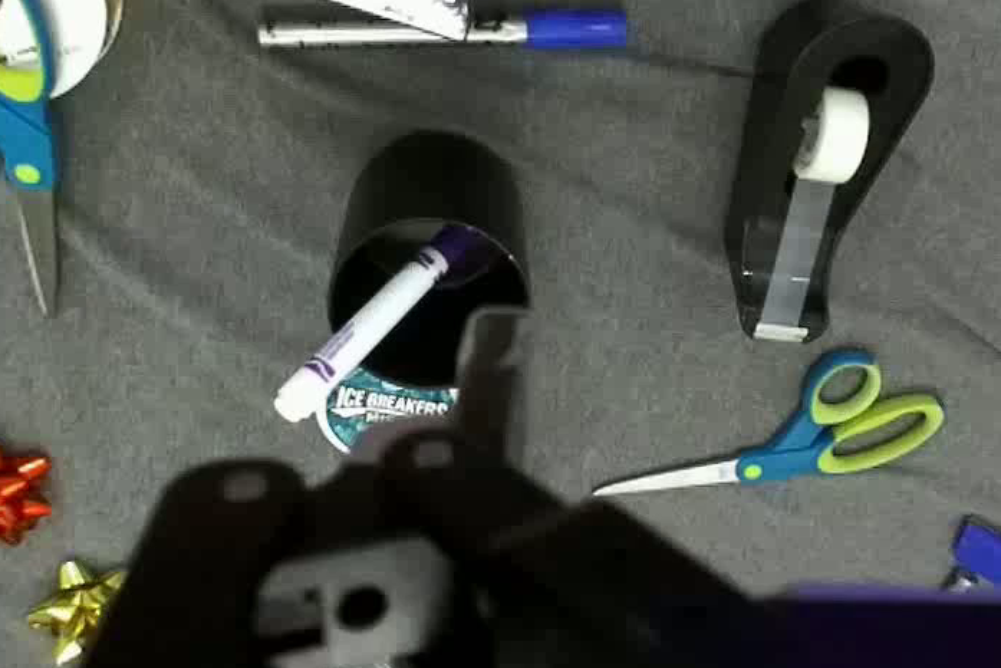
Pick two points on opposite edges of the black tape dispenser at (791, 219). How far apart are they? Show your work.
Actual size ≈ 16.0 cm
Endpoints: (752, 336), (863, 11)
Apparent size = sqrt((863 - 752)^2 + (336 - 11)^2) = 343 px
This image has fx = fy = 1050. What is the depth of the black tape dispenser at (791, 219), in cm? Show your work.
Distance from the camera = focal length * actual size / apparent size = 1050 * 16.0 / 343 = 49.0 cm
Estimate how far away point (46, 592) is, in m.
0.613
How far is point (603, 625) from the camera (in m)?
0.083
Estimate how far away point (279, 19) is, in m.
0.467
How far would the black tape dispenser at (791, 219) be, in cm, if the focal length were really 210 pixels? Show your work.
Distance from the camera = focal length * actual size / apparent size = 210 * 16.0 / 343 = 9.8 cm
